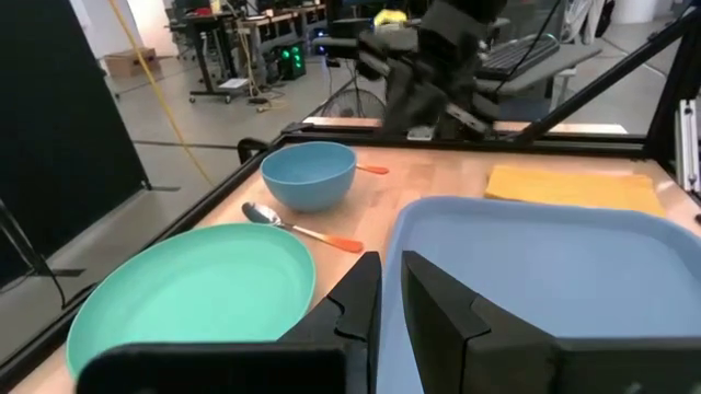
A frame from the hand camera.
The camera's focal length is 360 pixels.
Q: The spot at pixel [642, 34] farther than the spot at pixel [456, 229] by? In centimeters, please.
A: Roughly 312.3 cm
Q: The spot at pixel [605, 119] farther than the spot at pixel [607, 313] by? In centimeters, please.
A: Roughly 233.2 cm
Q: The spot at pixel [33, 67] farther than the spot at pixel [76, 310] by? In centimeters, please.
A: Roughly 140.7 cm
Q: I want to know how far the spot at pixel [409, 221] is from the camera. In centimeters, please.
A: Roughly 50.0 cm
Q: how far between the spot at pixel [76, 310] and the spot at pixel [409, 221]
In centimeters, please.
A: Roughly 41.8 cm
